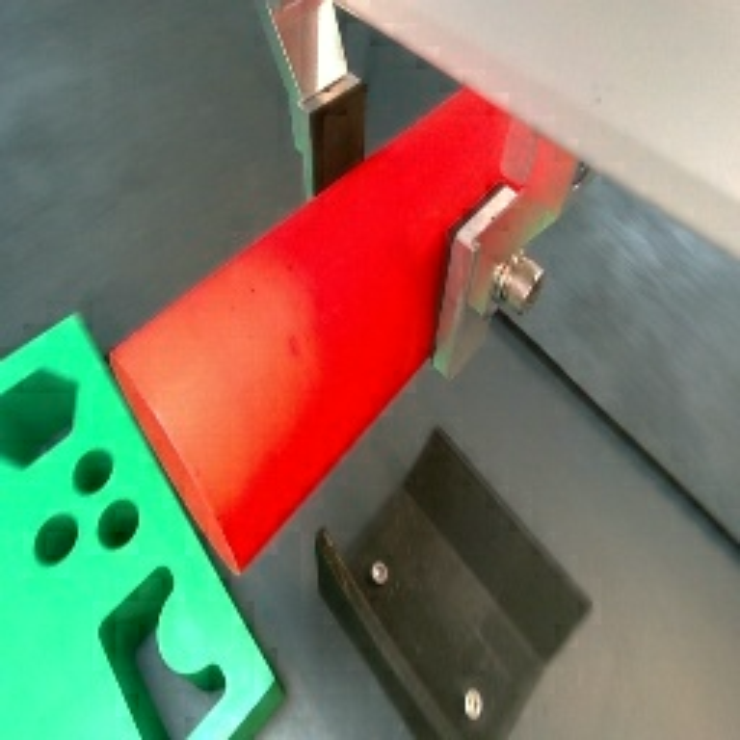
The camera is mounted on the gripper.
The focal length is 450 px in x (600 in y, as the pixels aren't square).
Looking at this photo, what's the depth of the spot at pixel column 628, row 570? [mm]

301 mm.

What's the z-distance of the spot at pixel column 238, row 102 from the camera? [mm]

381 mm.

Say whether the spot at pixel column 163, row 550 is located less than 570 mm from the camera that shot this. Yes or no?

Yes.

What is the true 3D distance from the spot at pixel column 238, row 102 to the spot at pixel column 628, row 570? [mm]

401 mm.

